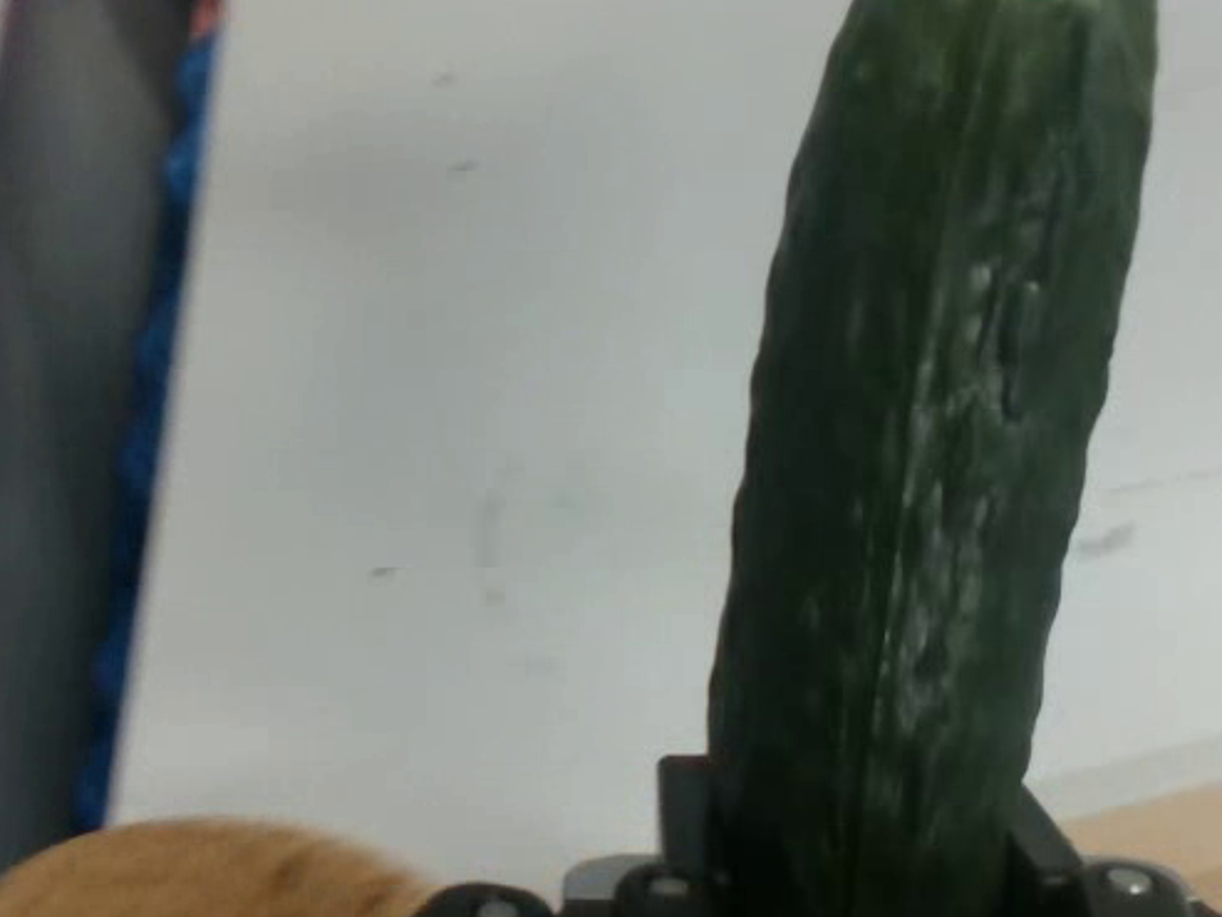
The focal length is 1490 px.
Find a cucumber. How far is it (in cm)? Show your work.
Location: (950, 263)
Endpoints: (744, 470), (1071, 529)
Apparent size = √((1071 − 744)² + (529 − 470)²) = 332 px
Physical size ≈ 3.0 cm
Depth = focal length × physical size ÷ apparent size = 1490 × 3.0 ÷ 332 = 13.5 cm
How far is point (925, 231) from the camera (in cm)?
12.7
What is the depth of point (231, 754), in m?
0.42
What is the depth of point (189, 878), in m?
0.27
